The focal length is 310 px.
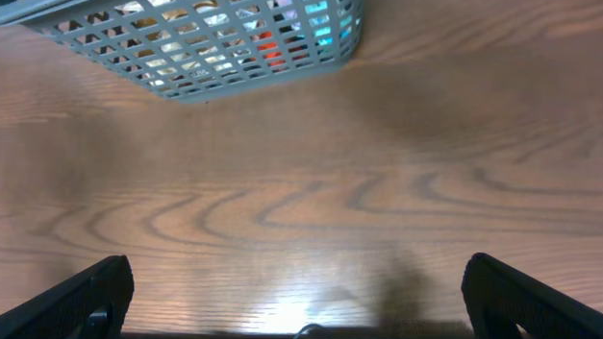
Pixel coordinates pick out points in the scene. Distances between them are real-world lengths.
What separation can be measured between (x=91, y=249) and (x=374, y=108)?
1.691ft

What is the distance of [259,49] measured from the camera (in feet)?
1.365

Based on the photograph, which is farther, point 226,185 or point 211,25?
point 226,185

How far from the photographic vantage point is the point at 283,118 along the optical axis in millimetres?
502

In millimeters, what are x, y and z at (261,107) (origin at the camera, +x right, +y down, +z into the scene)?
(-67, -104, 516)

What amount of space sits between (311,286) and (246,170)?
0.199 m

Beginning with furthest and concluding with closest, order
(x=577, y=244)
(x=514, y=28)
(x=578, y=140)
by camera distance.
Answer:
(x=514, y=28) > (x=578, y=140) > (x=577, y=244)

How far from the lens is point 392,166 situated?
44.6 cm

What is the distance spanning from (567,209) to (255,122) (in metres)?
0.444

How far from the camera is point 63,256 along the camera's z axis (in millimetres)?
523

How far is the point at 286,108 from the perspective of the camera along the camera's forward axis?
0.506 meters

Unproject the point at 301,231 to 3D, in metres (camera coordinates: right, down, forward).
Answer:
(0.000, 0.090, 0.450)

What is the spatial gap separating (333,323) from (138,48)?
0.423m

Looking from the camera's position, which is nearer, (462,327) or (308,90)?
(462,327)

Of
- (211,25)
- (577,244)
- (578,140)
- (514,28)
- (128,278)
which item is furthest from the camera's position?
(514,28)

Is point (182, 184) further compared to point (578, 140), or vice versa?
point (182, 184)

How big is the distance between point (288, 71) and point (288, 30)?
8.0cm

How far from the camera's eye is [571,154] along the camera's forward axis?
0.400 meters

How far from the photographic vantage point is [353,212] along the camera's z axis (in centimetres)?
44.2

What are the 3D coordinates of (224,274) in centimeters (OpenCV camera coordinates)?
(-11.3, 15.4, 45.8)

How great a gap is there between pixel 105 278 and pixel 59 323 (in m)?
0.017

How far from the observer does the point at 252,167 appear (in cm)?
49.2

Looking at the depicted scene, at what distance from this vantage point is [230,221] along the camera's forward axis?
477 millimetres
